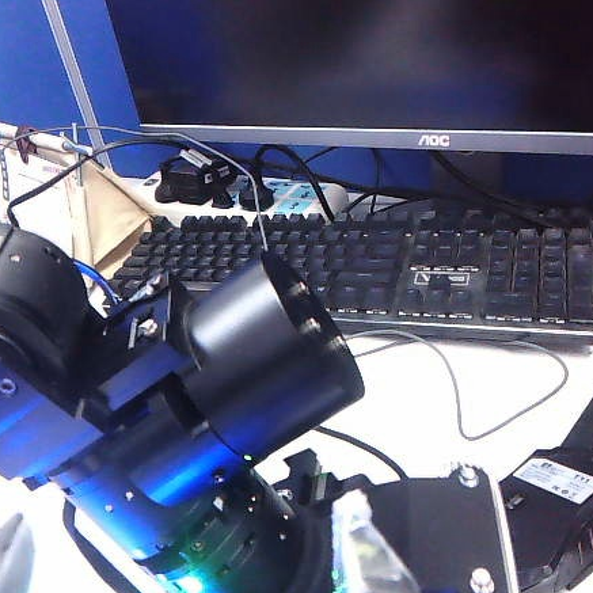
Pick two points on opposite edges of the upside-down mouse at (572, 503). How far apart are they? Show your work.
Real span ≈ 6.7 cm
Opposite edges: (562, 449), (586, 575)
Span in the image = sqrt((586 - 562)^2 + (575 - 449)^2) = 128 px
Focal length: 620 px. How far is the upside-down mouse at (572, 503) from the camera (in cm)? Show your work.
Depth = focal length * real span / span in the image = 620 * 6.7 / 128 = 32.5 cm
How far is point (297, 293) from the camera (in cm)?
21.9
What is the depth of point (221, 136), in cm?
60.5
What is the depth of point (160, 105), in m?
0.627
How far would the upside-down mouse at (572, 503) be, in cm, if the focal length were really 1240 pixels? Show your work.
Depth = focal length * real span / span in the image = 1240 * 6.7 / 128 = 64.9 cm
